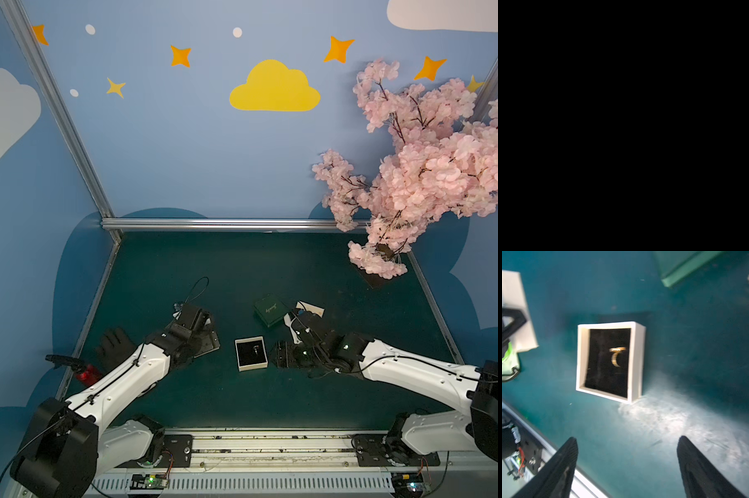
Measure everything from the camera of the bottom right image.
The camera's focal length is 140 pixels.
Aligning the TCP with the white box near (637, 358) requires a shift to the right.
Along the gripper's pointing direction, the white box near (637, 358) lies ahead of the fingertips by 0.088 metres.
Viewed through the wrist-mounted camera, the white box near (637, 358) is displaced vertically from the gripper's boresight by 0.027 metres up.
